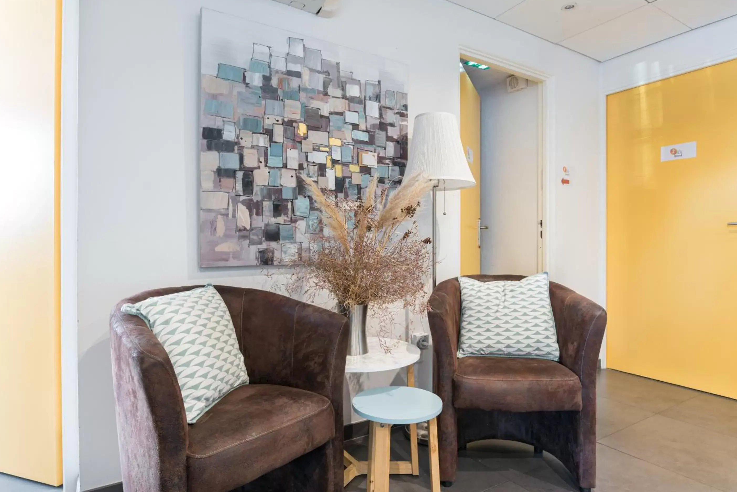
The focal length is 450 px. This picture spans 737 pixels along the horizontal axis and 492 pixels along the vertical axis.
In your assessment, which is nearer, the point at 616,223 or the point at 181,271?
the point at 181,271

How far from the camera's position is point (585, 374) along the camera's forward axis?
187 centimetres

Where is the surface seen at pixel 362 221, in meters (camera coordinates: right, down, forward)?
(-0.02, -0.10, 1.79)

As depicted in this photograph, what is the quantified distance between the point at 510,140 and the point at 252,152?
2.26m

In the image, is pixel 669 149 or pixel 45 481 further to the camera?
pixel 669 149

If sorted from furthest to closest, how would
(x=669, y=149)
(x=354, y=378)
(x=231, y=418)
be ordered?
(x=669, y=149), (x=354, y=378), (x=231, y=418)

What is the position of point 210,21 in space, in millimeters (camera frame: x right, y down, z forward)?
(-674, -956, 1936)

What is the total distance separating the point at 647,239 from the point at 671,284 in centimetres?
37

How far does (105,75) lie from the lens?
175cm

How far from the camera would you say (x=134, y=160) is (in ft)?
5.95

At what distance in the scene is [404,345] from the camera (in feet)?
6.65

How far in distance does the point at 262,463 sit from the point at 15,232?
1.55m

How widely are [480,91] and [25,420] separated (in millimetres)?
3687

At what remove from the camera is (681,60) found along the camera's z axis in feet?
10.2

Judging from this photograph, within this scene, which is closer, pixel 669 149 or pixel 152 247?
pixel 152 247

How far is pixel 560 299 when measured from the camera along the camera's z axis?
223 cm

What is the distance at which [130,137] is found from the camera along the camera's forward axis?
1.80 m

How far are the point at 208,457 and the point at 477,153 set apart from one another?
3103mm

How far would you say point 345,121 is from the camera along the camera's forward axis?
90.1 inches

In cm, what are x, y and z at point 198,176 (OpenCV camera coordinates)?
(-72, -30, 195)

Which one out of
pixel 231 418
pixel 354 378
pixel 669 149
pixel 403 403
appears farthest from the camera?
pixel 669 149

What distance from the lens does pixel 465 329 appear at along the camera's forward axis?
2229mm

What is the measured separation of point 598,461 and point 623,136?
2.49 metres
